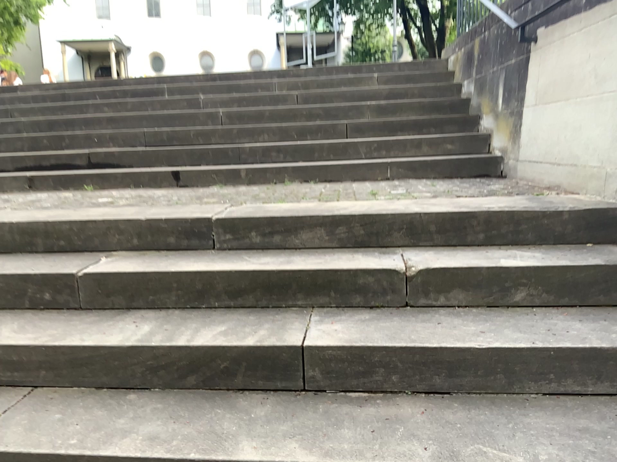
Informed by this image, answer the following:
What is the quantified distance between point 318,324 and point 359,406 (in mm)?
314

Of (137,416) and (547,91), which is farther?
(547,91)

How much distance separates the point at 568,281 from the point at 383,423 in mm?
886

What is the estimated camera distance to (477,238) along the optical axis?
2012 millimetres

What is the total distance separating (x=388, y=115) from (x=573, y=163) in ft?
7.13

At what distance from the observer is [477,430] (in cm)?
132

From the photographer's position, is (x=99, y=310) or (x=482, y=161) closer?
(x=99, y=310)

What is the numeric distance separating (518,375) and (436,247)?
641 mm

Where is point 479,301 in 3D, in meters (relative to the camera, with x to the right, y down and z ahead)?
(0.60, 0.24, 1.77)

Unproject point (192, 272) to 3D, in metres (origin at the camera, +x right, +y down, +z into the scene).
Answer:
(-0.44, 0.16, 2.06)

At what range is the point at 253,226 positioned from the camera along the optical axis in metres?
2.18

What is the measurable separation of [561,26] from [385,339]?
2011mm

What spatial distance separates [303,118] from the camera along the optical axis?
4617 millimetres

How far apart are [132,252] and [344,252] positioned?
0.95m

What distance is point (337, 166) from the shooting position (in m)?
3.83

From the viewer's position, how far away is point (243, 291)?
1890 millimetres

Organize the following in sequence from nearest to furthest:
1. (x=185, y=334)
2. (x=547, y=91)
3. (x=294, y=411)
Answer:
1. (x=294, y=411)
2. (x=185, y=334)
3. (x=547, y=91)

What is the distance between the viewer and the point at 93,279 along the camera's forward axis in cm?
205

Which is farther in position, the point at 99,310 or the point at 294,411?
the point at 99,310

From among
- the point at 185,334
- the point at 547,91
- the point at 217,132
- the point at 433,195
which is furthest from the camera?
the point at 217,132

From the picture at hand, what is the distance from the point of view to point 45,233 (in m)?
2.42

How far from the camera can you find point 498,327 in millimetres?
1574

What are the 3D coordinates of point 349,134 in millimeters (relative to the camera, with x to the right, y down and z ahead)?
(379, -793, 4230)
